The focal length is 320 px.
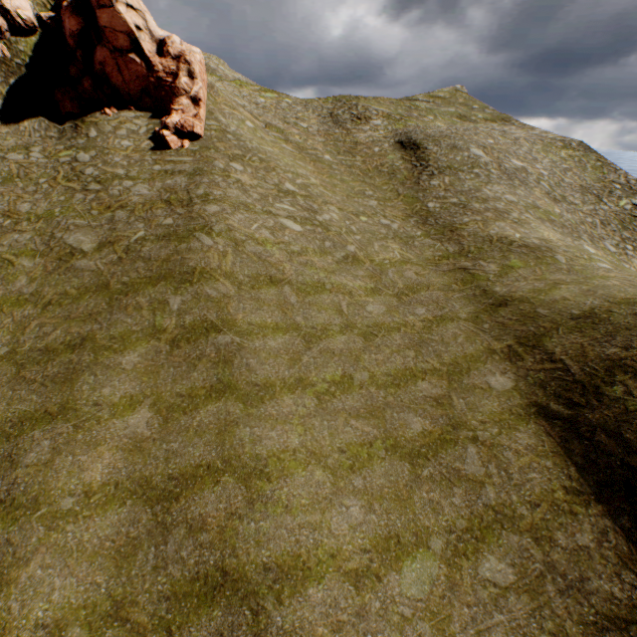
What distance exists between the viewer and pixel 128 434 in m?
11.7

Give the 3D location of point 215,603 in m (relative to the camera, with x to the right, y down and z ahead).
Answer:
(-2.89, 8.01, 8.95)

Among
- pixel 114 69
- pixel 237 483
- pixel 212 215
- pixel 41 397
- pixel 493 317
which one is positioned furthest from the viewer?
pixel 114 69

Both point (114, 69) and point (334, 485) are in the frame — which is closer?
point (334, 485)

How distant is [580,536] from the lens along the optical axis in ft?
33.3

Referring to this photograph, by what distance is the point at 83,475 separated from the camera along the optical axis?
10.7 metres

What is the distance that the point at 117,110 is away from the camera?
24.4m

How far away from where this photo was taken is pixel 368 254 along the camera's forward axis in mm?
21703

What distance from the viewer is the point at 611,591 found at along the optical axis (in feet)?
30.3

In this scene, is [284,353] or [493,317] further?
[493,317]

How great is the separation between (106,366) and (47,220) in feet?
37.4

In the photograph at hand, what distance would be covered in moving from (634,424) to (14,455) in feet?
71.1

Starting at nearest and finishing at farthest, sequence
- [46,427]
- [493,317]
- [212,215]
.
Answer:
[46,427] < [493,317] < [212,215]

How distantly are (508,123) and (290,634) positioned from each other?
6295 centimetres

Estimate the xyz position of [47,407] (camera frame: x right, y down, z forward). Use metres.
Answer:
(-10.31, 3.39, 12.11)

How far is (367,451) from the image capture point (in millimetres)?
12250

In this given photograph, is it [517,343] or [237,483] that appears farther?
[517,343]

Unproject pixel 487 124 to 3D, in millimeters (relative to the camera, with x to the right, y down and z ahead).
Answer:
(24995, -28681, 47188)

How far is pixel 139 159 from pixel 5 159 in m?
7.91

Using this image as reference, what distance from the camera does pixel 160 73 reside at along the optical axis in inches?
968

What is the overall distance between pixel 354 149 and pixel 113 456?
1388 inches

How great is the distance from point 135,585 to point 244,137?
92.5ft

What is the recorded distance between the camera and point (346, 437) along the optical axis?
12469 millimetres
